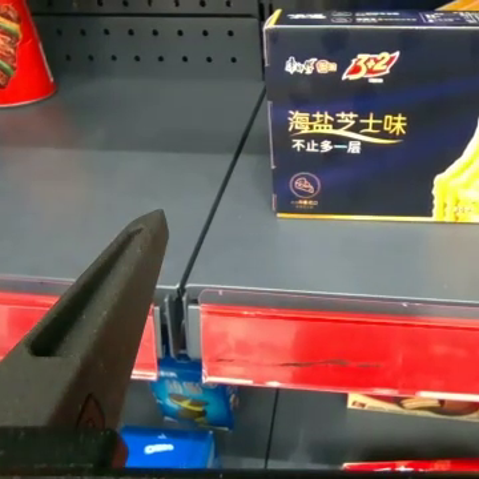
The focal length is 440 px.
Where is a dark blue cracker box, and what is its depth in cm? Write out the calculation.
Pixel: (197, 403)
Edges: (151, 387), (236, 398)
Apparent size = sqrt((236 - 151)^2 + (398 - 387)^2) = 86 px
Real size ≈ 10.6 cm
Depth = focal length * real size / apparent size = 440 * 10.6 / 86 = 54.2 cm
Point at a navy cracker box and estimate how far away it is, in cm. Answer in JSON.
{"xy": [437, 107], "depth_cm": 21.4}
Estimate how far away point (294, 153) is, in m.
0.235
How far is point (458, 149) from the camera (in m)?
0.227
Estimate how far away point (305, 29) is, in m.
0.197
